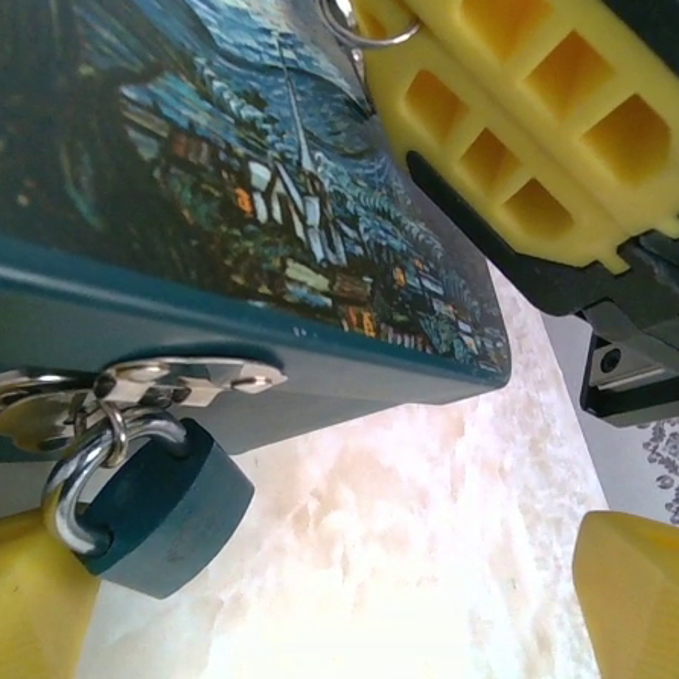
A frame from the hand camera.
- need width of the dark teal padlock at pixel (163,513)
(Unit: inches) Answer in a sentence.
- The width of the dark teal padlock at pixel (163,513) is 0.9 inches.
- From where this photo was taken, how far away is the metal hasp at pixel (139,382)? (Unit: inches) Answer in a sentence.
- The metal hasp at pixel (139,382) is at a depth of 2.4 inches.
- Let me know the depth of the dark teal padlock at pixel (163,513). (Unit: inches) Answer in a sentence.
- The camera's distance to the dark teal padlock at pixel (163,513) comes out to 3.1 inches.
